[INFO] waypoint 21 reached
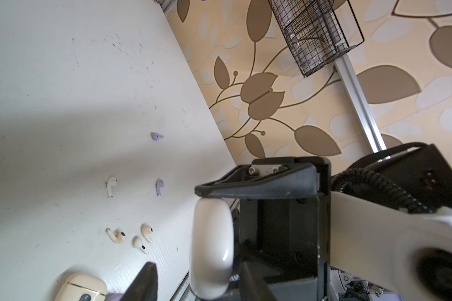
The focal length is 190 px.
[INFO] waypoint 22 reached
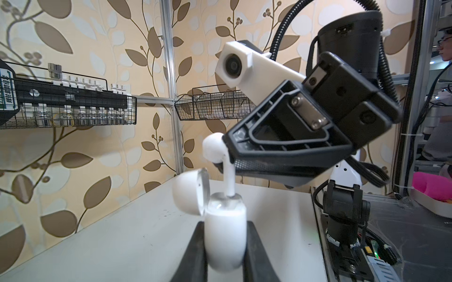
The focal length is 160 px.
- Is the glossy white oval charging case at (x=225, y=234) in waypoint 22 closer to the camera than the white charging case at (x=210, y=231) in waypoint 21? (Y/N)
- Y
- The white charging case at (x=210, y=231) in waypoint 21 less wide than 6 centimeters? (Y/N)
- Y
